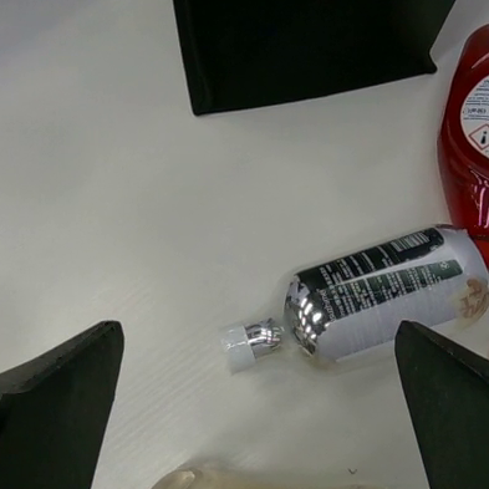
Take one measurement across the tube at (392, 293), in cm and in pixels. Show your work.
Real size ~ 16.8 cm
Edge pixels: (225, 350), (484, 263)
Size in the image = sqrt((484 - 225)**2 + (350 - 263)**2) = 273 px
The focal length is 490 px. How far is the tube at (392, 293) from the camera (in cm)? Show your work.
Depth = focal length * real size / size in the image = 490 * 16.8 / 273 = 30.2 cm
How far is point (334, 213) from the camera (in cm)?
38.0
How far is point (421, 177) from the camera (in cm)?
38.7
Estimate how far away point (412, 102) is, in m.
0.409
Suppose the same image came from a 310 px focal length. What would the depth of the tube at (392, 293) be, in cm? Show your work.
Depth = focal length * real size / size in the image = 310 * 16.8 / 273 = 19.1 cm
